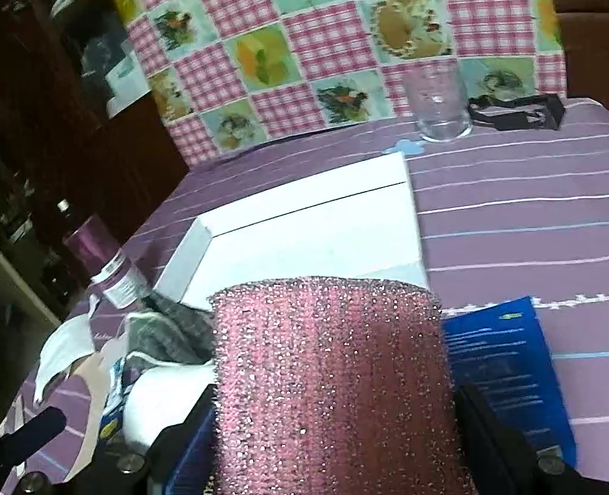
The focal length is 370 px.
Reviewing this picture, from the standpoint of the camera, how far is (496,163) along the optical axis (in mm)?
366

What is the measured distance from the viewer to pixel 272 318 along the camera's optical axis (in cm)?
10.7

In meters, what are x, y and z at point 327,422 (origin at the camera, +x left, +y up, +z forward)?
(-0.005, -0.044, 0.086)

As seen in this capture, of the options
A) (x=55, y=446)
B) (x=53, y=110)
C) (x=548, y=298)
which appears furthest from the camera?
(x=53, y=110)

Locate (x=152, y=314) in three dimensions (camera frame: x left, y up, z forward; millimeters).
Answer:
(98, -40, 220)

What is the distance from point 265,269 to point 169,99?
0.528m

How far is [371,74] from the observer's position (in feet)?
1.805

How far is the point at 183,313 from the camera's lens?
0.249 metres

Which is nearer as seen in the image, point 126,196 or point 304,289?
point 304,289

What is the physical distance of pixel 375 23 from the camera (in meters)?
0.473

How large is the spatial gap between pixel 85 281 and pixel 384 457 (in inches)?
68.81

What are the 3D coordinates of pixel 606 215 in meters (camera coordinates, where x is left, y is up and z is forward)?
(-0.253, 0.037, 0.238)

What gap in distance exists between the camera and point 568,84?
440 millimetres

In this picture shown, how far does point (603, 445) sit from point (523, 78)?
0.534 m

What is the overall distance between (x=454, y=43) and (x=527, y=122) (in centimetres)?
16.7

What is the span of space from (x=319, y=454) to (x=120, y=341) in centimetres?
39.2

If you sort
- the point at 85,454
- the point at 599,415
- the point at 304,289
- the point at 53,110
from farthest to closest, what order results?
the point at 53,110, the point at 85,454, the point at 599,415, the point at 304,289

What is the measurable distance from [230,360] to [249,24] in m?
0.596

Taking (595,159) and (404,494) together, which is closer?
(404,494)

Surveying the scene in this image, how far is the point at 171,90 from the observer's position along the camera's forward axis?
0.681 metres

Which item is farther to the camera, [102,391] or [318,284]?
[102,391]

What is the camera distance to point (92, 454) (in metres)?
0.265

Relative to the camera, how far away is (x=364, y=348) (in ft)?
0.327
